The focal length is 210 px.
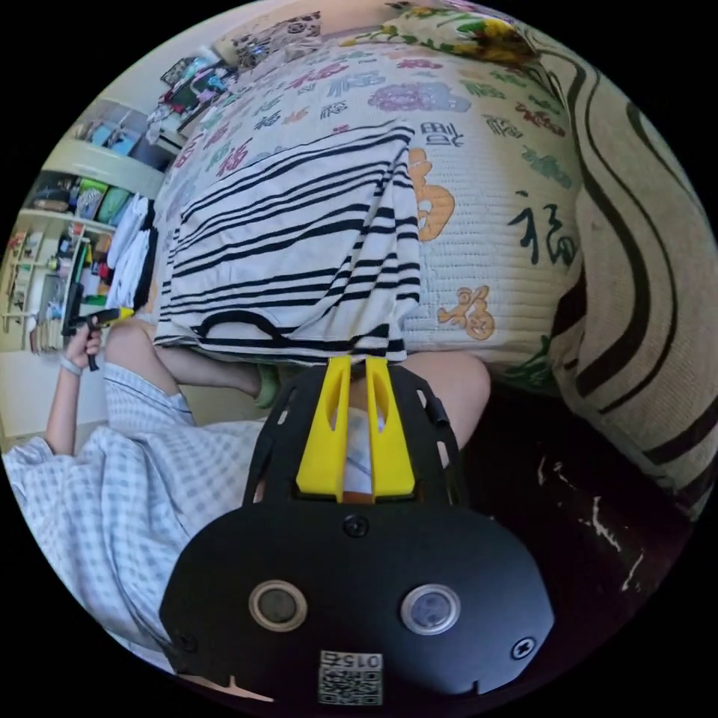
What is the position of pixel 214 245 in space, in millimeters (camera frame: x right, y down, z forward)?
(-313, -256, 343)

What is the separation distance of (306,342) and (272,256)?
15.6 centimetres

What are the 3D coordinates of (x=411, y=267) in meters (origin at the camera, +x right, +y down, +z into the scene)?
(0.061, -0.117, 0.232)

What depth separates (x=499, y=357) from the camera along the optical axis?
0.238m

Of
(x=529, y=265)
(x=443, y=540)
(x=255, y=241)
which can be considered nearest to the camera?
(x=443, y=540)

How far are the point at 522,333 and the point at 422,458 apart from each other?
25.0 centimetres

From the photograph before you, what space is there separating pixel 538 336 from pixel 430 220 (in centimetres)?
20.9

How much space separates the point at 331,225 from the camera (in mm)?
260

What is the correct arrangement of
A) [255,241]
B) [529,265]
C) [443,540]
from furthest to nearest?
1. [255,241]
2. [529,265]
3. [443,540]

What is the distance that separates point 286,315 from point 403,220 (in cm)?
21.1

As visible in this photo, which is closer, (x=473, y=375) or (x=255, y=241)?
(x=473, y=375)

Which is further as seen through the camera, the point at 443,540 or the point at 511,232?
the point at 511,232

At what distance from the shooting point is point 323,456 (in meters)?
0.068

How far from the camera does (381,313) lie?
0.244 metres

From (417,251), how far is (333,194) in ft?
0.554

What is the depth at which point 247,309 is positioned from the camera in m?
0.319

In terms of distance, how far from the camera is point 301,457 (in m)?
0.067

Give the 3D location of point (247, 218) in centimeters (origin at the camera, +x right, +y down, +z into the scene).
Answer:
(-21.8, -28.1, 31.2)

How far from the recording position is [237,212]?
1.052 feet

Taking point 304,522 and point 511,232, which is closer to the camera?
point 304,522

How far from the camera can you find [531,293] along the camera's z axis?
0.206 meters

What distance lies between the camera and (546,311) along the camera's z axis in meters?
0.203

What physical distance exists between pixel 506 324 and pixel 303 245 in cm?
30.0
